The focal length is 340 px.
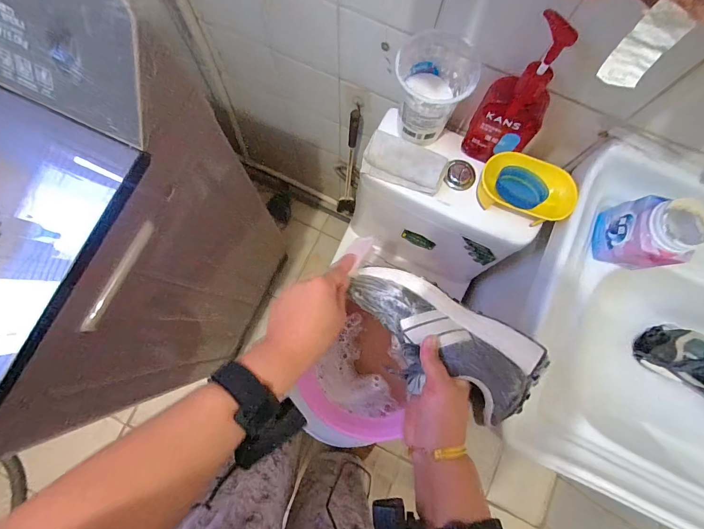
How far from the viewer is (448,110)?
20.27 inches

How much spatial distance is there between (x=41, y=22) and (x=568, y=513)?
5.256 feet

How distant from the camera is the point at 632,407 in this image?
68.5cm

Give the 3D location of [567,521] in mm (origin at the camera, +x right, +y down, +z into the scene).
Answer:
(672, 799, 1077)

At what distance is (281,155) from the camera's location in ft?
3.927

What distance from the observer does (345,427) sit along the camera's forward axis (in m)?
0.700

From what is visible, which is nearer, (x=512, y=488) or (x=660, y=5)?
(x=660, y=5)

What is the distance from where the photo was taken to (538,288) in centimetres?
54.7

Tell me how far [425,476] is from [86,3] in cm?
53.0

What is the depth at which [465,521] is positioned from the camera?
30.2 centimetres

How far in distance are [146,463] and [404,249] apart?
2.363 ft

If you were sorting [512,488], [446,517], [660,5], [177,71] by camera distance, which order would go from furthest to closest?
[512,488] > [177,71] > [446,517] > [660,5]

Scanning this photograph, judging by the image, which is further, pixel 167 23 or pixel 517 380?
pixel 167 23

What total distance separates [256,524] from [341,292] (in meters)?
0.367

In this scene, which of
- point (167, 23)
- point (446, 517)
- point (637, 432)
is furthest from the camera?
point (167, 23)

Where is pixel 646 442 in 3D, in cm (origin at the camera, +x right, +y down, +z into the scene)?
(57.8, 34.8, 67.7)

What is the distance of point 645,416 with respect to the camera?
26.52 inches

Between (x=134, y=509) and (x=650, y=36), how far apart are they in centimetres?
48.7

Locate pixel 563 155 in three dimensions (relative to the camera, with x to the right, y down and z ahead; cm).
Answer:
(38.5, -19.8, 61.4)

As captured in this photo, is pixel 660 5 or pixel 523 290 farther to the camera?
pixel 523 290

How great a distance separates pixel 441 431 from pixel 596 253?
0.423 metres

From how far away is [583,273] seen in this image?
1.869ft

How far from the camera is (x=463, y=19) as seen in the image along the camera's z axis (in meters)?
0.461
